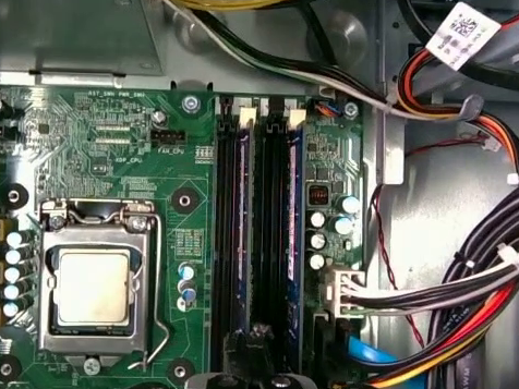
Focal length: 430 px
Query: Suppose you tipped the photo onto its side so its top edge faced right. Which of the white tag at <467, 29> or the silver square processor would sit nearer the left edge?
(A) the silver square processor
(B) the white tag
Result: A
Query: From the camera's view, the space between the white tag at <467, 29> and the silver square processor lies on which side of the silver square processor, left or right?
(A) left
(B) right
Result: B
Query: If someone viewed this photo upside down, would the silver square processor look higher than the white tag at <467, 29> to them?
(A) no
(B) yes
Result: B
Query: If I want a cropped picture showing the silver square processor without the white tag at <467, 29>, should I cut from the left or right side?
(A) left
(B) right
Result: B
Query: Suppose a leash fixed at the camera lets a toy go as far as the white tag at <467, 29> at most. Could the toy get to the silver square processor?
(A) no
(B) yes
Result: A
